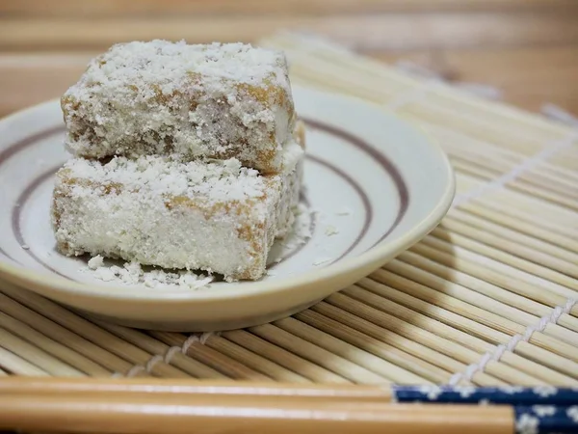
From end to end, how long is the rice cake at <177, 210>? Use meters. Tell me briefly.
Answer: Estimated 0.059 metres.
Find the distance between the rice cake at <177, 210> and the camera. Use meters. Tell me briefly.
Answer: 0.278 metres, roughly.
